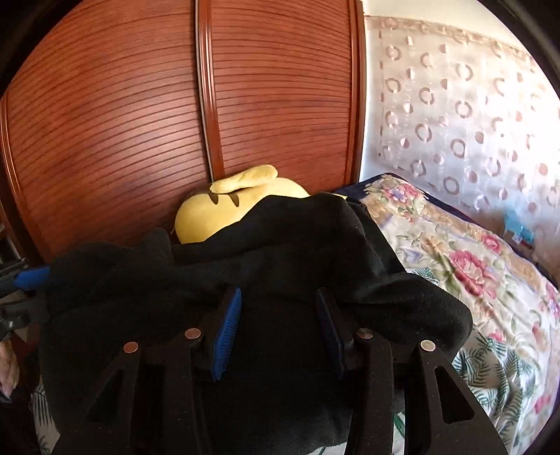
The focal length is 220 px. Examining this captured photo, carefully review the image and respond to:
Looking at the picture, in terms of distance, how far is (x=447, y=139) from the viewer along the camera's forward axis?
116.0 cm

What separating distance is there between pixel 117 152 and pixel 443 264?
1.119 metres

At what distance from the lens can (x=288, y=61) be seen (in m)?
0.607

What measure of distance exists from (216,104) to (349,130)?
682mm

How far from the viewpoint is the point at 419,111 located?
123.7 centimetres

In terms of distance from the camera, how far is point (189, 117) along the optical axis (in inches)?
22.42

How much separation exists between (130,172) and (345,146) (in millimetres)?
953

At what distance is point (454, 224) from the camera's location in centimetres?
78.8

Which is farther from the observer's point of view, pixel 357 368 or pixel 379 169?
pixel 379 169

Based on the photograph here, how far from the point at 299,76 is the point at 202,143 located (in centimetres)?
45.2

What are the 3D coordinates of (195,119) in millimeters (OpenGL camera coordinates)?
(-261, 384, -585)

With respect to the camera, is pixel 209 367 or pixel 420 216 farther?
pixel 420 216

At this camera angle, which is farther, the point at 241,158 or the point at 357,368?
the point at 241,158

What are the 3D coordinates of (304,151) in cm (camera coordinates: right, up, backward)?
(11.0, 38.4, -88.0)

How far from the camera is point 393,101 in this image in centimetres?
137.9

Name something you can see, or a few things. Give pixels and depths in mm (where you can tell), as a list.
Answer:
- slatted wood wardrobe [139, 123]: 486 mm
- bed [489, 280]

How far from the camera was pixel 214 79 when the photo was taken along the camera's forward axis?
51.8 cm

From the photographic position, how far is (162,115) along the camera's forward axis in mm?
517
